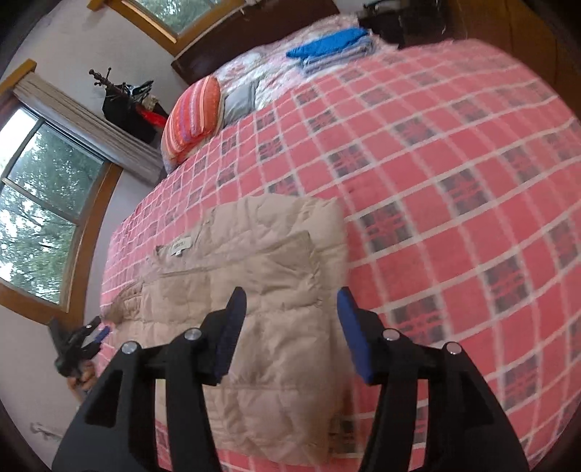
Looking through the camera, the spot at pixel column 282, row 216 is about 0.25m away.
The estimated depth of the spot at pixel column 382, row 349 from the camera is 0.07m.
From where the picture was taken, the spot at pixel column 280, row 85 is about 1.10m away.
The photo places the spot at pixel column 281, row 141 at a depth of 0.32m.
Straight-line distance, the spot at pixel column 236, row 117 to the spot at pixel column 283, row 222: 1.19m.
